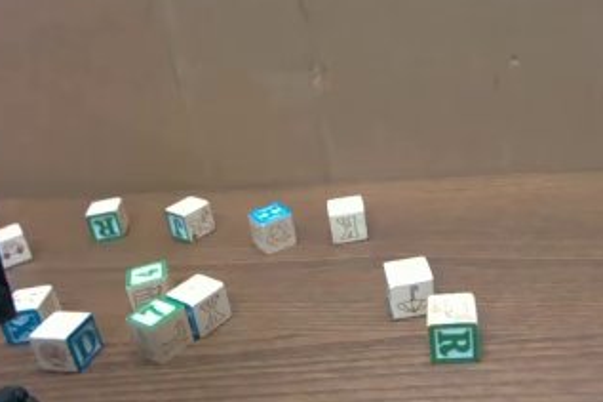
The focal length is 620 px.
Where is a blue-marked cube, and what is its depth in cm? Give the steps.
Pixel: (67, 341)
Endpoints: (66, 311), (66, 370)
Size in the image = 370 - 311 = 59 px
True size ≈ 4.0 cm
Distance from the camera = focal length * true size / size in the image = 620 * 4.0 / 59 = 42.0 cm
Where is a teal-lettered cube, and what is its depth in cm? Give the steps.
Pixel: (451, 305)
Endpoints: (454, 294), (454, 362)
Size in the image = 362 - 294 = 68 px
True size ≈ 4.2 cm
Distance from the camera = focal length * true size / size in the image = 620 * 4.2 / 68 = 38.3 cm
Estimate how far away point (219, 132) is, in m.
0.672
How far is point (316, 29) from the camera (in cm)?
60.4
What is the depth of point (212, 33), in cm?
62.5
